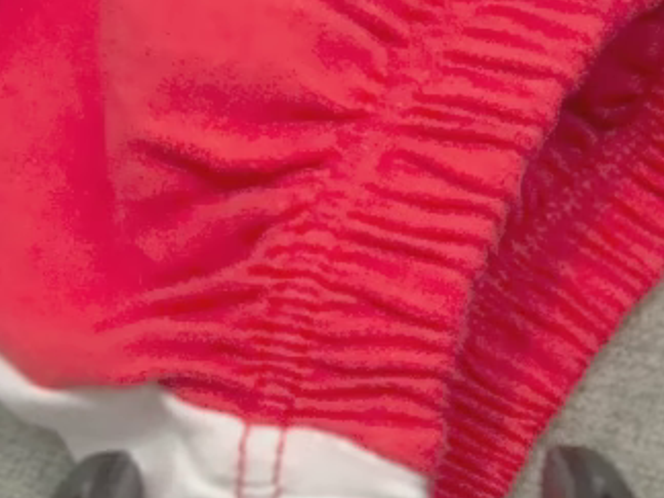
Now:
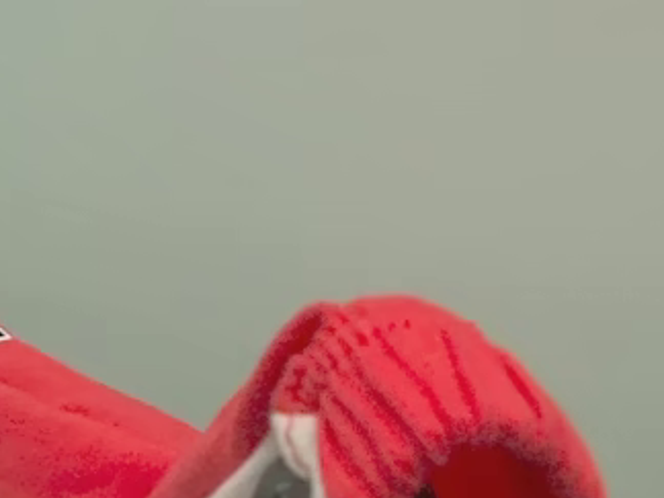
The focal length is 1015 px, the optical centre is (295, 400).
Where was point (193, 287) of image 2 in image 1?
out of view
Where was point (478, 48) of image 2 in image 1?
out of view
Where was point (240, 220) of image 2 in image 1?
out of view
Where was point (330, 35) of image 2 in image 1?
out of view
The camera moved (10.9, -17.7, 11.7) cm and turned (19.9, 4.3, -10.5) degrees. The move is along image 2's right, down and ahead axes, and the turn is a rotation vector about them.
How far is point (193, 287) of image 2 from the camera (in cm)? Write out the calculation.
In image 1: out of view, so can't triangulate
Depth by eye ≈ 71.9 cm
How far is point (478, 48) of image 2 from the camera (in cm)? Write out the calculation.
In image 1: out of view, so can't triangulate
Depth by eye ≈ 54.6 cm
